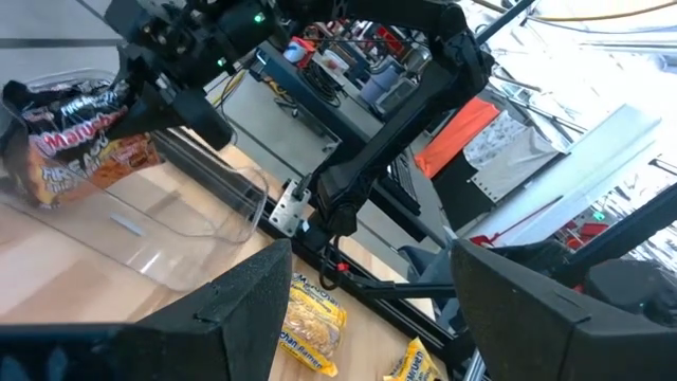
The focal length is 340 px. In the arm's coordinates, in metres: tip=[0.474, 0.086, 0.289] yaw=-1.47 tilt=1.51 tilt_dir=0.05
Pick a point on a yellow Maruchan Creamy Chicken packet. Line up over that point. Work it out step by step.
Yellow Maruchan Creamy Chicken packet: pixel (315, 316)
Spot straight below the gripper: below the picture
Error right in the picture ≈ 0.139 m
Error up in the picture ≈ 0.254 m
Picture right, in the arm's axes = (cos(yaw), sin(yaw)) = (cos(-1.47), sin(-1.47)) = (0.101, -0.995)
Picture up, in the arm's axes = (-sin(yaw), cos(yaw)) = (0.995, 0.101)
Move = error right · picture right + error up · picture up = 0.139 · (0.101, -0.995) + 0.254 · (0.995, 0.101) = (0.267, -0.113) m
Goal = tip + move = (0.474, 0.086) + (0.267, -0.113) = (0.741, -0.027) m
Distance to move = √(0.267² + (-0.113)²) = 0.290 m
Lined up already (within 0.02 m)? 0.290 ≥ 0.02, so no
